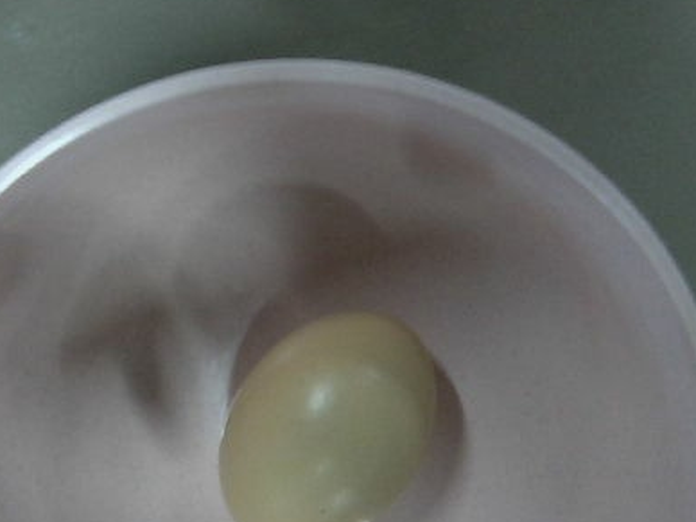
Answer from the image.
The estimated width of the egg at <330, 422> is 6 centimetres.
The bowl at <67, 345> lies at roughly 19 centimetres from the camera.
